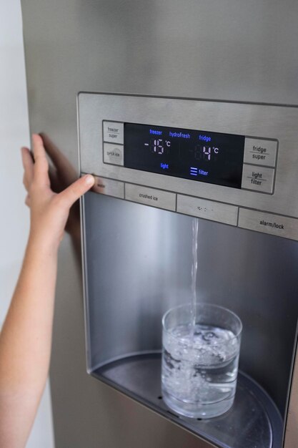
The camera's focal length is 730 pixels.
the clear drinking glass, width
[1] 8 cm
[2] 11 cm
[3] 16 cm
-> 1
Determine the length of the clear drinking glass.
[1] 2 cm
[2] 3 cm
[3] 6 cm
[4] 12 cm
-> 4
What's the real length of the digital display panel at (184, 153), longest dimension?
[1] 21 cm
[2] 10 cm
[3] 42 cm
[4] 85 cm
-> 2
